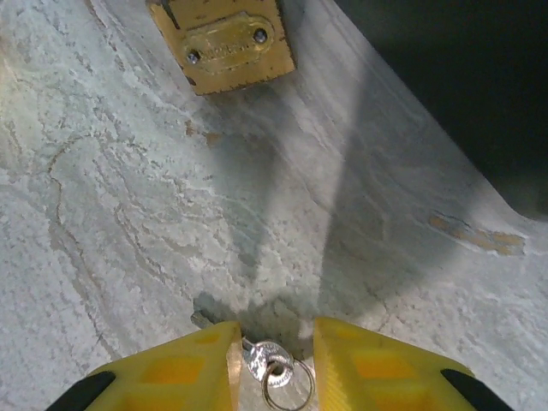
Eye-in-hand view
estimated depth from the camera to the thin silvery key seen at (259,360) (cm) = 10.1
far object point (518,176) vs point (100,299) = point (100,299)
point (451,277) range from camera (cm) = 8.9
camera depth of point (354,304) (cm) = 9.4
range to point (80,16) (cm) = 10.6
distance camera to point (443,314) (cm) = 9.0
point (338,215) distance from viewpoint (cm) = 9.4
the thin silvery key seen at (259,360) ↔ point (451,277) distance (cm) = 6.0
